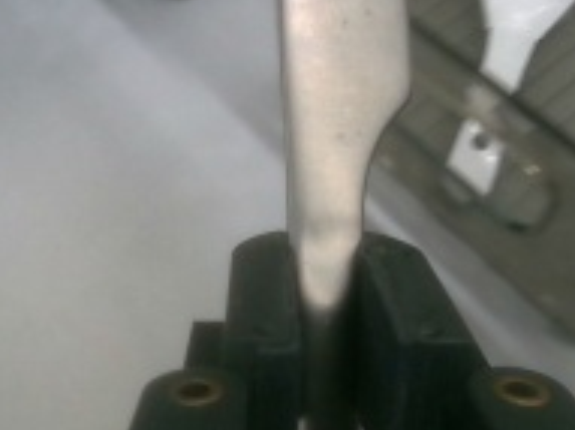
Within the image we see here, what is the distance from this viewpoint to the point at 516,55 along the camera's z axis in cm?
23.9

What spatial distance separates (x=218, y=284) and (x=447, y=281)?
0.08 m

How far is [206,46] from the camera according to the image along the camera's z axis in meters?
0.27

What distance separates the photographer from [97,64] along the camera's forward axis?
0.875 ft

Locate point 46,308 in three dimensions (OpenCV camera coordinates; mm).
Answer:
(-82, 32, 218)

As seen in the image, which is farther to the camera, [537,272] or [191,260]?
[191,260]

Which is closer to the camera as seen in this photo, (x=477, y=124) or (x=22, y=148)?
(x=477, y=124)

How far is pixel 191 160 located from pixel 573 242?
13.4 centimetres

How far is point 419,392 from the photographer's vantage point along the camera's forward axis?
0.244 ft

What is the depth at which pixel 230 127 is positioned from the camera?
250 millimetres

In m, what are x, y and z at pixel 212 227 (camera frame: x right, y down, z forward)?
(-0.027, 0.004, 0.230)

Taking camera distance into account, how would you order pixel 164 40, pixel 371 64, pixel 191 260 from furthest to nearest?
pixel 164 40 → pixel 191 260 → pixel 371 64

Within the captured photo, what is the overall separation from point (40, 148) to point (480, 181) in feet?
0.53

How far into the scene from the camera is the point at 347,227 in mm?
98

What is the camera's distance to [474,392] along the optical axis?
7.0cm

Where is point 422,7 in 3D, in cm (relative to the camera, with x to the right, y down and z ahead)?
(5.5, -8.4, 27.1)

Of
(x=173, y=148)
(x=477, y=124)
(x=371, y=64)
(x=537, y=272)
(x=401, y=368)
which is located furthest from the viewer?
(x=173, y=148)

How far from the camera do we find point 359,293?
0.309 ft

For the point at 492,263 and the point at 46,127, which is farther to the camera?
the point at 46,127

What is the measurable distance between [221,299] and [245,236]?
0.03 m

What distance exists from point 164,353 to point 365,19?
14.2 cm

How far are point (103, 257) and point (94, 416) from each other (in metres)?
0.06

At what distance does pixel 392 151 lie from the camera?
0.22 metres
